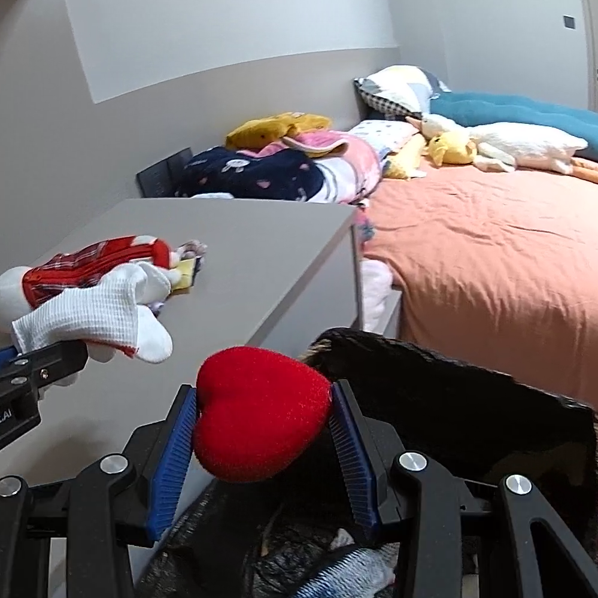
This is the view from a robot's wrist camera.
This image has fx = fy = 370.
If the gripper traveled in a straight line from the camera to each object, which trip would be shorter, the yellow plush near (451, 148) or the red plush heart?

the red plush heart

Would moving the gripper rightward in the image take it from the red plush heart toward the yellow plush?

yes

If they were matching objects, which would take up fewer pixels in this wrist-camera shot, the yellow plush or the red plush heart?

the yellow plush

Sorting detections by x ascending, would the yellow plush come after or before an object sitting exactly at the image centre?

after

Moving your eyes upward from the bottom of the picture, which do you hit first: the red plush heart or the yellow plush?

the red plush heart

